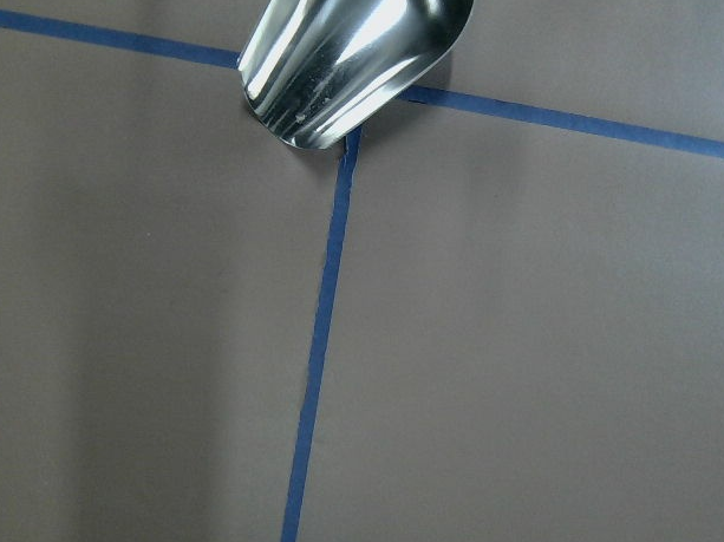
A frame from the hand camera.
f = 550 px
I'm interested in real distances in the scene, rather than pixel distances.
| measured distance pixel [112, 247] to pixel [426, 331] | 20.1 cm |
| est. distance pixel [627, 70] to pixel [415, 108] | 13.9 cm |
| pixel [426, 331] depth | 35.1 cm |
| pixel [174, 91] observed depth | 32.6 cm |
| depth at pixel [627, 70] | 34.5 cm |
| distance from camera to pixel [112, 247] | 33.1 cm |
